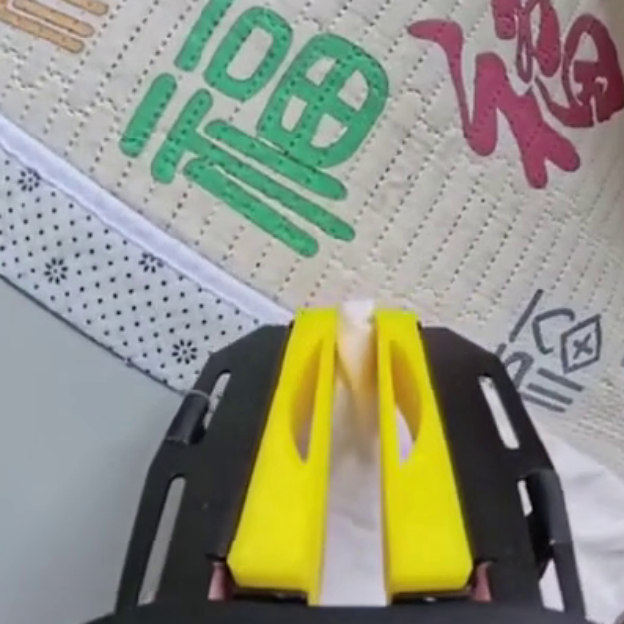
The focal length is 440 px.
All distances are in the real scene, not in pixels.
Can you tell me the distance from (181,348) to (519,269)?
14.4cm

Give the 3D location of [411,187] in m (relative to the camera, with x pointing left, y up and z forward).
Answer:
(-0.038, 0.049, 0.165)

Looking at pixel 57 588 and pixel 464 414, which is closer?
pixel 464 414

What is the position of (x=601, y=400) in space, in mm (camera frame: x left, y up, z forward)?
(-154, -48, 202)

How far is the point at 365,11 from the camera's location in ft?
0.484

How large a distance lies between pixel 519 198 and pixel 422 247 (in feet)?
0.170

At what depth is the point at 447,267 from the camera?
174 mm

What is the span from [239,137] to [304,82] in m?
0.032

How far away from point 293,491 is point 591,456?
21.2 centimetres

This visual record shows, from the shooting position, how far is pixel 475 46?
15.7cm

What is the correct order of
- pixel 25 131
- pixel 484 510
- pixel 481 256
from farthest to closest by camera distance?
pixel 481 256, pixel 25 131, pixel 484 510

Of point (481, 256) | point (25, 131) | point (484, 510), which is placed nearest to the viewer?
point (484, 510)

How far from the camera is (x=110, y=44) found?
5.30 inches

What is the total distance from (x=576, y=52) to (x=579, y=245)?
0.096 m

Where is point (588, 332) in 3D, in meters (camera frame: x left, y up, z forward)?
(-0.138, -0.011, 0.193)

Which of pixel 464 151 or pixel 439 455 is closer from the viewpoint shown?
pixel 439 455

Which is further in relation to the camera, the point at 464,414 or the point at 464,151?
the point at 464,151

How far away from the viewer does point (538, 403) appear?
0.193m

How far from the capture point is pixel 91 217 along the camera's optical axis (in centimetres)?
14.3

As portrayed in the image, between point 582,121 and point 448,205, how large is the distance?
86mm

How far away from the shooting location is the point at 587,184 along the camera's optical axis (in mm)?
179

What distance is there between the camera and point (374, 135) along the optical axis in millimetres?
159

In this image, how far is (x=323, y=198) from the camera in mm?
160
